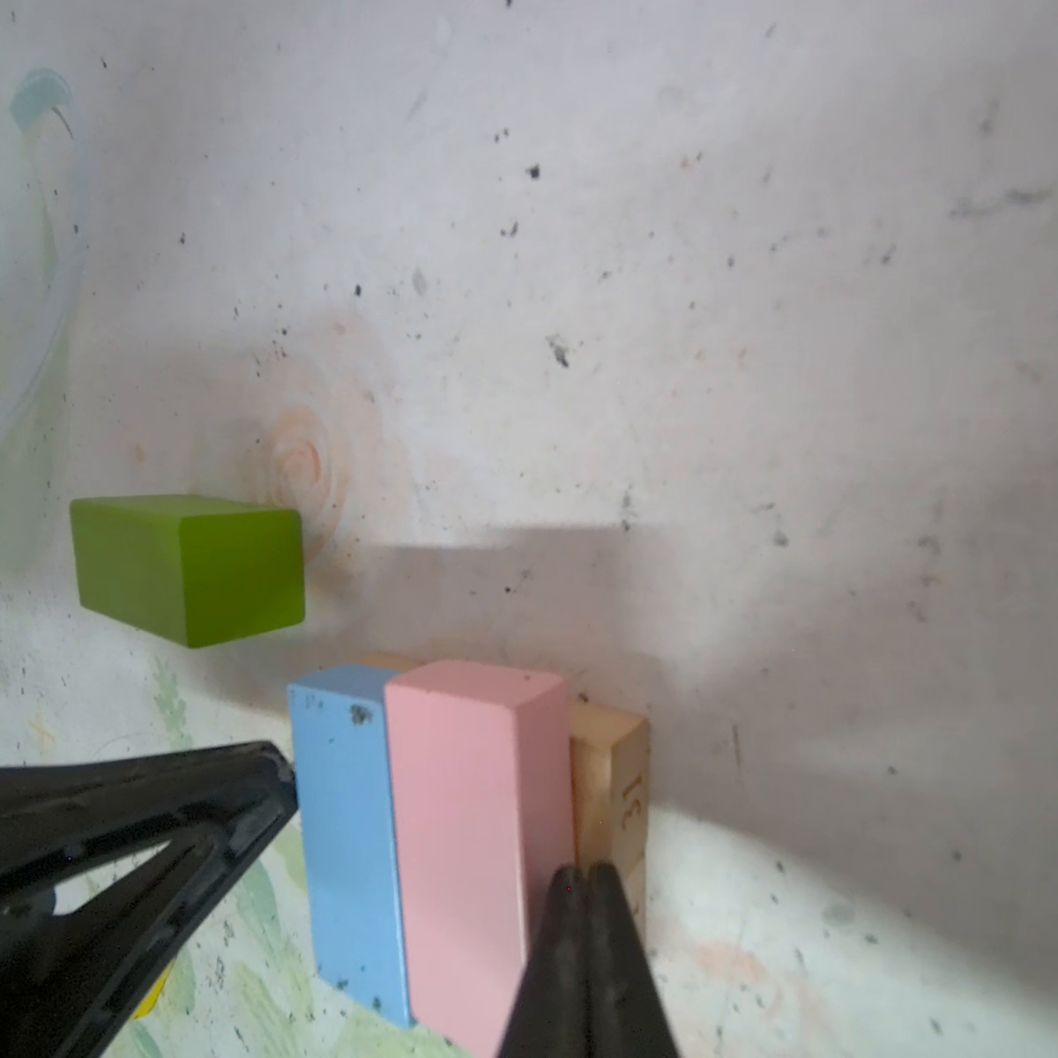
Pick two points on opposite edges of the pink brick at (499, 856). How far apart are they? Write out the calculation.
Physical size ≈ 3.1 cm
Edge pixels: (398, 865), (572, 851)
Apparent size = sqrt((572 - 398)^2 + (865 - 851)^2) = 175 px
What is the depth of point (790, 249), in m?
0.087
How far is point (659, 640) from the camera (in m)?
0.106
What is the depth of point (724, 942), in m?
0.107
